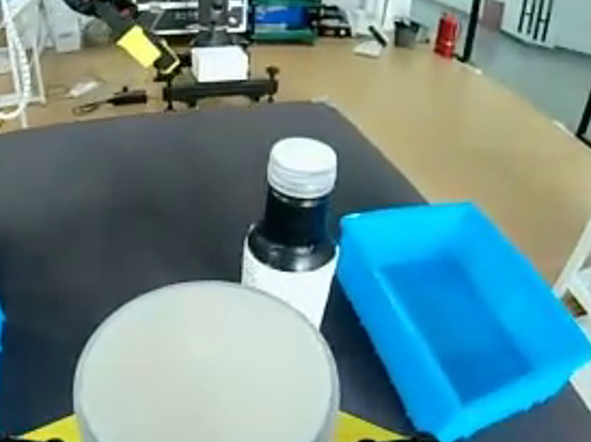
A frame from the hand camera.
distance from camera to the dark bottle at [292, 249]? Roughly 0.282 metres.
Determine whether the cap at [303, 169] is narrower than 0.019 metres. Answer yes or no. No.
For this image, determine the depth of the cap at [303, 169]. Roughly 0.250 metres.
